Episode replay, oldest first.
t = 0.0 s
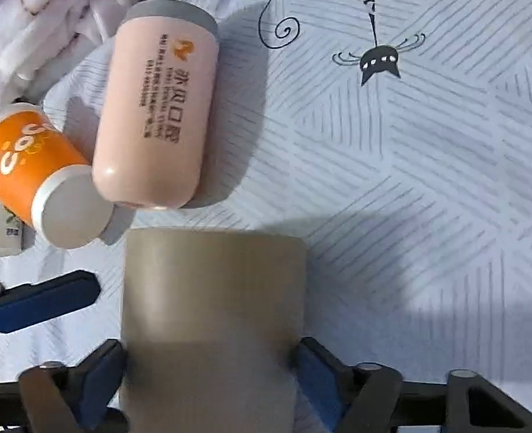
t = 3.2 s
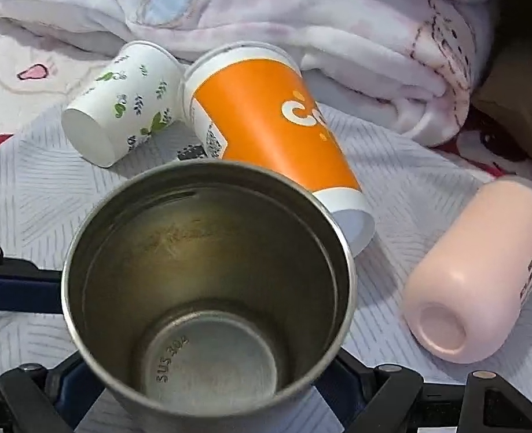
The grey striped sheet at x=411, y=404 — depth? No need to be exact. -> 8 centimeters, roughly.
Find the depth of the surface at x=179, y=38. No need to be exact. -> It's about 36 centimeters away.
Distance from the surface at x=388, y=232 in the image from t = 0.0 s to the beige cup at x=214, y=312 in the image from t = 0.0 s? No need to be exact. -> That's roughly 10 centimeters.
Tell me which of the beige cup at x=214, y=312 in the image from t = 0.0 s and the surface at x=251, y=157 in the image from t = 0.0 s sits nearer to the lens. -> The beige cup at x=214, y=312 in the image from t = 0.0 s is nearer the lens.
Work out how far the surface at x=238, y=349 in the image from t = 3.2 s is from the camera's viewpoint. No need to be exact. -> Its depth is about 13 centimeters.
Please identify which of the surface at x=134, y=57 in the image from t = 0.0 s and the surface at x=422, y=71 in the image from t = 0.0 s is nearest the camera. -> The surface at x=422, y=71 in the image from t = 0.0 s is closer to the camera.
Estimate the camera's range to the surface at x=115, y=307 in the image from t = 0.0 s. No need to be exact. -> 28 centimeters from the camera.
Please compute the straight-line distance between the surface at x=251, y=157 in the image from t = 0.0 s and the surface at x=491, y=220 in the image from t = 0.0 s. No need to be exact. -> approx 13 centimeters
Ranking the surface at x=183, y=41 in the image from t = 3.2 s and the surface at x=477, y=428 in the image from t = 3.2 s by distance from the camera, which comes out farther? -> My answer is the surface at x=183, y=41 in the image from t = 3.2 s.
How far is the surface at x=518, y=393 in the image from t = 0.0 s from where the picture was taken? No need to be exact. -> The camera is 14 centimeters from the surface at x=518, y=393 in the image from t = 0.0 s.
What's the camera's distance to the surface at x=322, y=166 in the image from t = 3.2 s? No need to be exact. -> Approximately 21 centimeters.
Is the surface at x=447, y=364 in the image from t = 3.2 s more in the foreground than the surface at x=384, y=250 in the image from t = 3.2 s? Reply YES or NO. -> YES
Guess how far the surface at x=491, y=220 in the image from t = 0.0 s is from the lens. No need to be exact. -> Looks like 15 centimeters.
